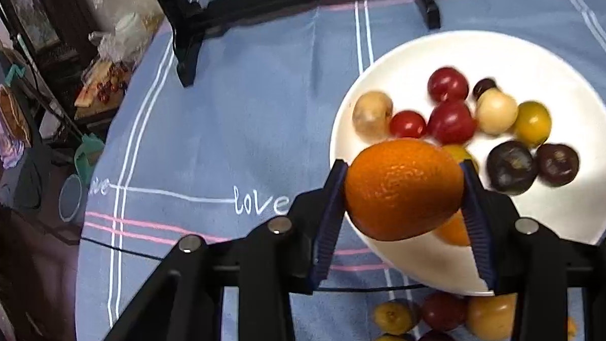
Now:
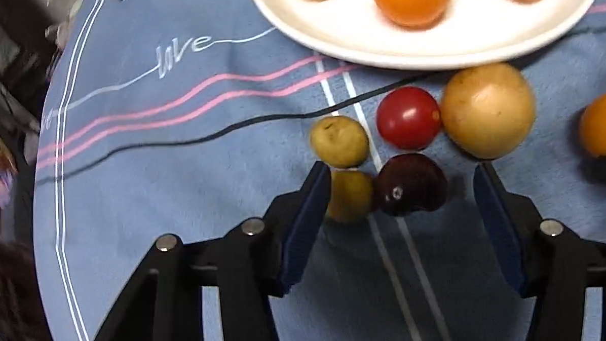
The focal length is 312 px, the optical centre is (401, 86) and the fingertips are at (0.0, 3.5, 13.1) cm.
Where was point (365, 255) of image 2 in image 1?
out of view
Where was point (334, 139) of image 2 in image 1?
[392, 322]
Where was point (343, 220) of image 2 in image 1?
out of view
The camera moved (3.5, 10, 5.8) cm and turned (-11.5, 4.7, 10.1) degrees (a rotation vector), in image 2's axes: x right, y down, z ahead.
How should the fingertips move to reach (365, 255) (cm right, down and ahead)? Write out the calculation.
Same point in image 1: out of view, so can't triangulate
Estimated depth ≈ 13.2 cm
Right of the camera ≈ -1.7 cm
Down from the camera ≈ 8.0 cm
From the fingertips = (right, down, depth) - fingertips = (-1.7, 8.0, 13.2) - (0.0, 3.5, 13.1) = (-1.7, 4.5, 0.1) cm
Is that point where the fingertips would close? no
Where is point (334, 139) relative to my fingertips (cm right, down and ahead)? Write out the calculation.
Same point in image 1: (392, 322)
Lens distortion: too large to triangulate
Estimated depth ≈ 14.0 cm
Right of the camera = (x - centre x) * depth / focal length = (334 - 401) * 14.0 / 312 = -3.0 cm
Down from the camera = (y - centre y) * depth / focal length = (139 - 86) * 14.0 / 312 = 2.4 cm
From the fingertips = (right, down, depth) - fingertips = (-3.0, 2.4, 14.0) - (0.0, 3.5, 13.1) = (-3.0, -1.1, 0.9) cm
Is that point where the fingertips would close? maybe
